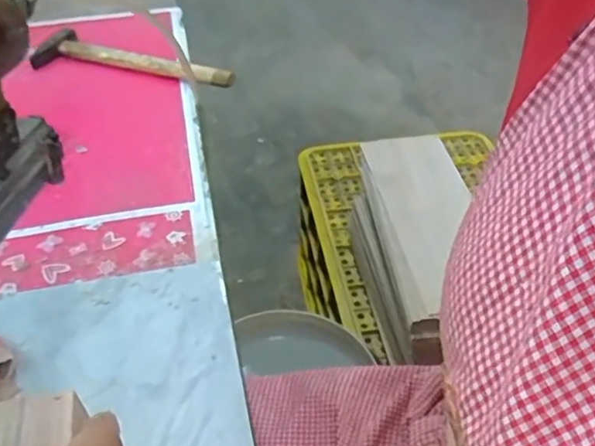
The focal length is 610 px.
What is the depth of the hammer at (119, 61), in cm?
71.5
